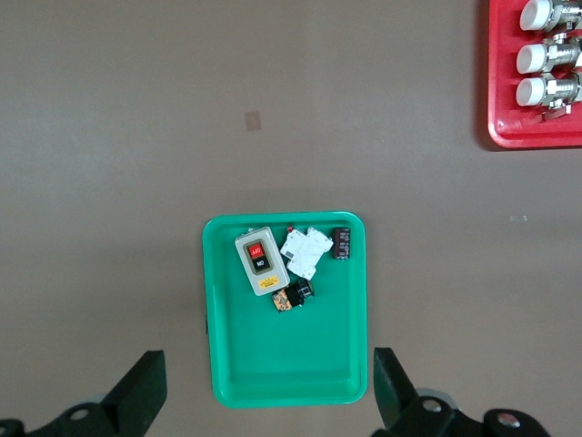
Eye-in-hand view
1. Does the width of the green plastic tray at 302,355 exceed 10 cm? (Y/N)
Y
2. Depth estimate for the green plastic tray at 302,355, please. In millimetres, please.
620 mm
